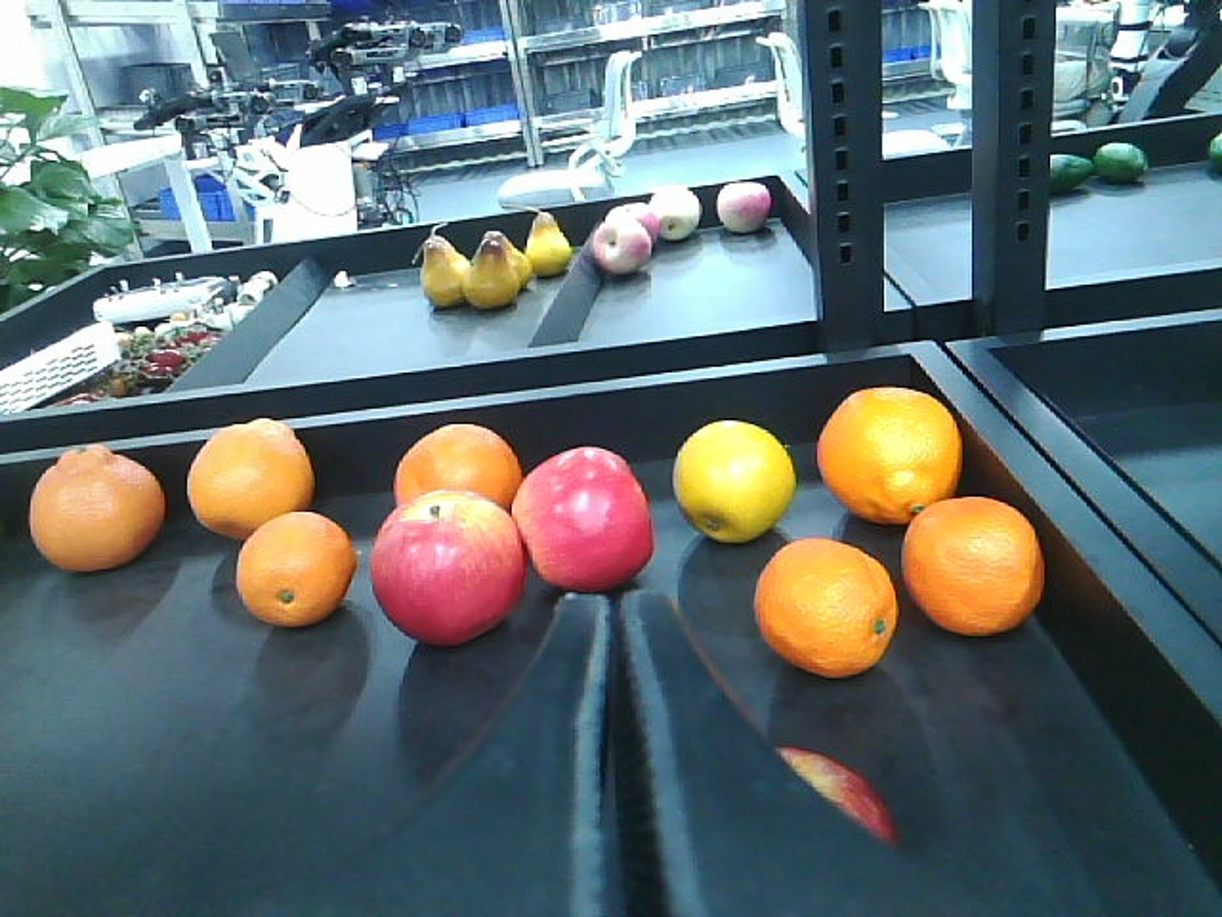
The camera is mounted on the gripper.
What's the distance to the dark red apple located at (583, 520) from the camera position? Give it in millimeters.
587
30mm of clearance, enough for the dark red apple located at (583, 520)?
No
